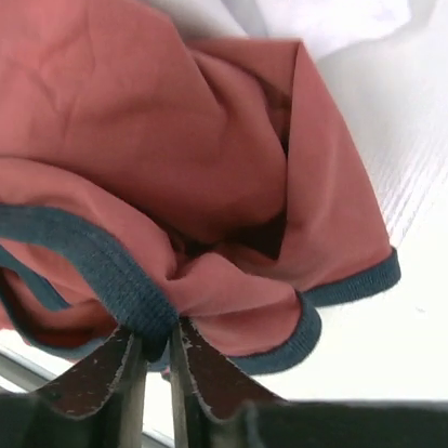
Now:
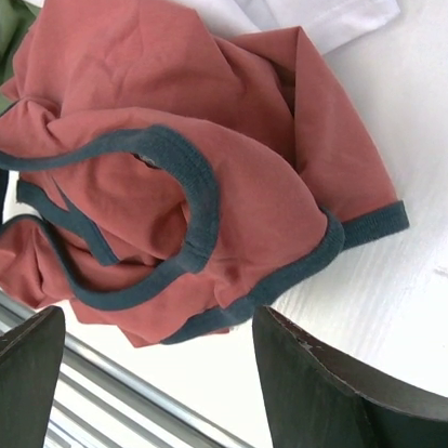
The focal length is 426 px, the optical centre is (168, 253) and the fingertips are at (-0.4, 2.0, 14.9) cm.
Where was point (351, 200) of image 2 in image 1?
[344, 260]
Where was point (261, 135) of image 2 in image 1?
[246, 180]
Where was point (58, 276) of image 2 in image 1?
out of view
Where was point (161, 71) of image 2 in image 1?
[124, 101]
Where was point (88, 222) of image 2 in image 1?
[32, 273]
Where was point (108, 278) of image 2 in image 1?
[61, 317]
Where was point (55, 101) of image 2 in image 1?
out of view
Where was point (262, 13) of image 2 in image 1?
[244, 0]
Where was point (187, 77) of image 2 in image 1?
[158, 109]
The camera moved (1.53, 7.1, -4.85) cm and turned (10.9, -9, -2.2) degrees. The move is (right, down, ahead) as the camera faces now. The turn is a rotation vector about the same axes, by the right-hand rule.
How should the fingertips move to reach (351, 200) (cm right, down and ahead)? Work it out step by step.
In image 1: (344, 260)
Lens distortion: small
Without the rotation = (344, 260) rotated by (-10.9, 9, 2.2) degrees = (432, 356)
Parallax in y = 356 − 200 = 156 px
Pixels from centre = 356 − 253 = 103 px
Depth = (focal length × move down − pixels from centre × move ahead) / parallax = (426 × 7.1 − 103 × (-4.85)) / 156 = (3024.6 − (-499.55)) / 156 = 3524.15 / 156 = 22.6 cm
Right of the camera = (x − centre x) × depth / focal length = (351 − 168) × 22.6 / 426 = 9.7 cm
Down from the camera = (y − centre y) × depth / focal length = (200 − 253) × 22.6 / 426 = -2.8 cm
Offset = (right, down, depth) − fingertips = (9.7, -2.8, 22.6) − (-0.4, 2.0, 14.9) = (10.1, -4.8, 7.7) cm
Would closing now pinch that exact spot? no
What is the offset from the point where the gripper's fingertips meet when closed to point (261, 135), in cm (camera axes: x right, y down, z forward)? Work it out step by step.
In image 1: (246, 180)
Lens distortion: small
Without the rotation = (246, 180) rotated by (-10.9, 9, 2.2) degrees = (318, 265)
Parallax in y = 265 − 135 = 130 px
Pixels from centre = 265 − 253 = 12 px
Depth = (focal length × move down − pixels from centre × move ahead) / parallax = (426 × 7.1 − 12 × (-4.85)) / 130 = (3024.6 − (-58.2)) / 130 = 3082.8 / 130 = 23.7 cm
Right of the camera = (x − centre x) × depth / focal length = (261 − 168) × 23.7 / 426 = 5.2 cm
Down from the camera = (y − centre y) × depth / focal length = (135 − 253) × 23.7 / 426 = -6.6 cm
Offset = (right, down, depth) − fingertips = (5.2, -6.6, 23.7) − (-0.4, 2.0, 14.9) = (5.6, -8.6, 8.8) cm
Would closing now pinch that exact spot? no
